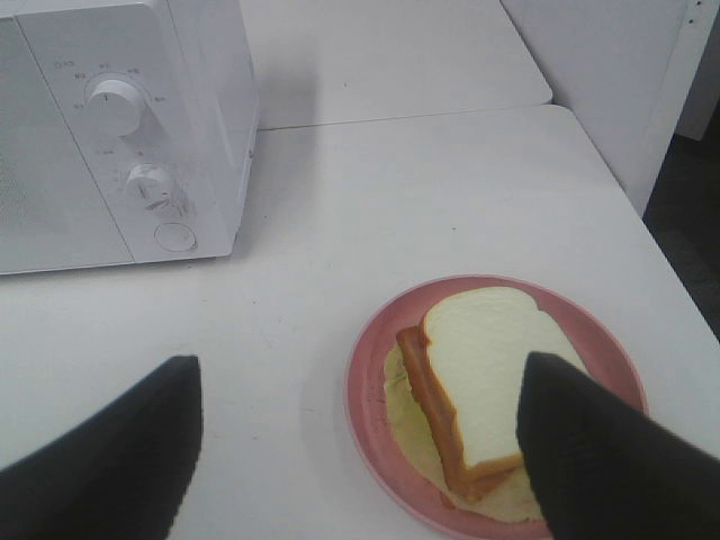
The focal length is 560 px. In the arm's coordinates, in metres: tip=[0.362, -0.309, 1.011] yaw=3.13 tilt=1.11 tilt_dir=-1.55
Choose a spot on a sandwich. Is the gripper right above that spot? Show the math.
Sandwich: at (489, 377)
Where the gripper would land: below the image
Error right in the image ≈ 0.078 m
Error up in the image ≈ 0.134 m
Image right, in the arm's axes = (cos(yaw), sin(yaw)) = (cos(3.13), sin(3.13)) = (-1.000, 0.012)
Image up, in the arm's axes = (-sin(yaw), cos(yaw)) = (-0.012, -1.000)
Move = error right · image right + error up · image up = 0.078 · (-1.000, 0.012) + 0.134 · (-0.012, -1.000) = (-0.080, -0.133) m
New position = tip + move = (0.362, -0.309) + (-0.080, -0.133) = (0.282, -0.442) m
Length of the move = √((-0.080)² + (-0.133)²) = 0.155 m
Lined up (within 0.02 m)? 0.155 ≥ 0.02, so no
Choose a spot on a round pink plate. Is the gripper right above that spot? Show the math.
Round pink plate: at (357, 394)
Where the gripper would land: below the image
Error right in the image ≈ -0.014 m
Error up in the image ≈ 0.145 m
Image right, in the arm's axes = (cos(yaw), sin(yaw)) = (cos(3.13), sin(3.13)) = (-1.000, 0.012)
Image up, in the arm's axes = (-sin(yaw), cos(yaw)) = (-0.012, -1.000)
Move = error right · image right + error up · image up = -0.014 · (-1.000, 0.012) + 0.145 · (-0.012, -1.000) = (0.012, -0.145) m
New position = tip + move = (0.362, -0.309) + (0.012, -0.145) = (0.374, -0.454) m
Length of the move = √(0.012² + (-0.145)²) = 0.145 m
Lined up (within 0.02 m)? 0.145 ≥ 0.02, so no
